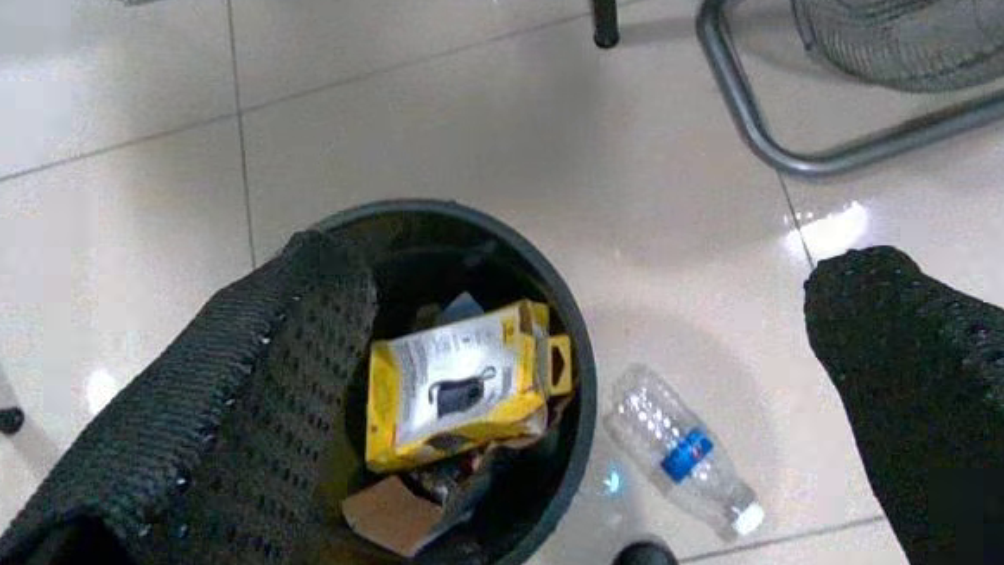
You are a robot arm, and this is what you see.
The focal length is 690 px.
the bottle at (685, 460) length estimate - 169 mm
